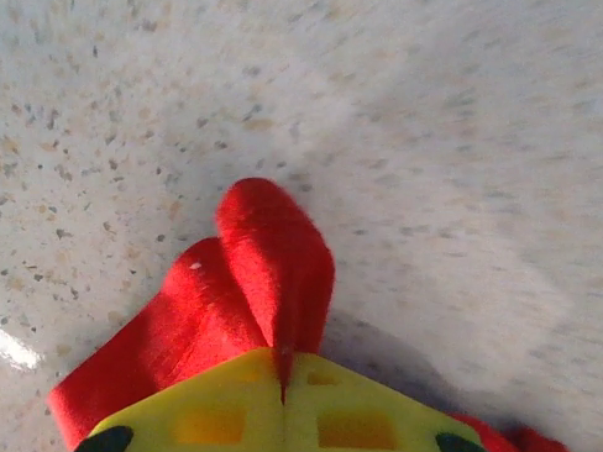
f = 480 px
<question>Which has the larger depth value, the point at (282, 351) or the point at (6, 343)?</question>
<answer>That's the point at (6, 343).</answer>
<question>How far back from the lens is the point at (358, 162)?</question>
<answer>Maybe 14.1 cm.</answer>
<question>What distance separates the point at (6, 362) from the camera?</question>
<answer>Somewhere near 13.4 cm.</answer>
<question>Can you see whether the point at (79, 79) or the point at (347, 256) is farther from the camera?</question>
<answer>The point at (347, 256), it's more distant.</answer>
<question>Tell me the distance from the viewpoint to the point at (506, 226).</question>
<answer>I'd estimate 15.3 cm.</answer>
